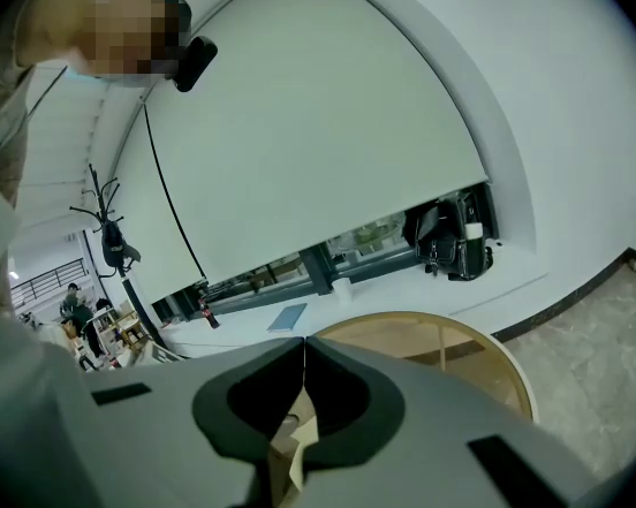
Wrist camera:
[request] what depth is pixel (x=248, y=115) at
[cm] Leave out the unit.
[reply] 71.2
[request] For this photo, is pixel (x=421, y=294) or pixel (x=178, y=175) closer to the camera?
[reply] pixel (x=421, y=294)
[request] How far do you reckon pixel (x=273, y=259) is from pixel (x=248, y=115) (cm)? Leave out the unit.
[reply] 77.6
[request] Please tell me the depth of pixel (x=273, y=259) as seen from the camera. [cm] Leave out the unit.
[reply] 92.1
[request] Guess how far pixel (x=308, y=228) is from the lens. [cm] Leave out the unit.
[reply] 81.1
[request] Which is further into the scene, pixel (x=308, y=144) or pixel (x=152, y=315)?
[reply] pixel (x=152, y=315)
